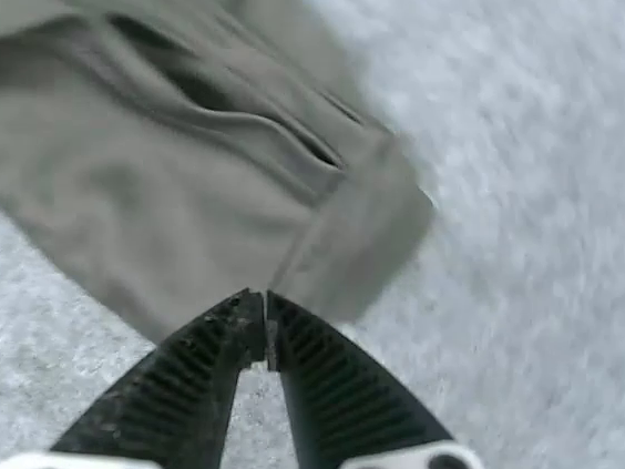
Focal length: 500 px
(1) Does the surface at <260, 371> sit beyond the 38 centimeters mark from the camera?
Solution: No
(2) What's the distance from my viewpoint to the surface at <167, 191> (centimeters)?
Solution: 17.0 centimeters
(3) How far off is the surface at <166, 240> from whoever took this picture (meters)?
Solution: 0.173 meters
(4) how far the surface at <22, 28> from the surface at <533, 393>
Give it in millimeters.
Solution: 237 millimeters
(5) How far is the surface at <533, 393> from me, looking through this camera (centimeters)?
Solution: 22.3 centimeters
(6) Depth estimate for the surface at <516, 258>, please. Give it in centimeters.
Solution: 20.5 centimeters
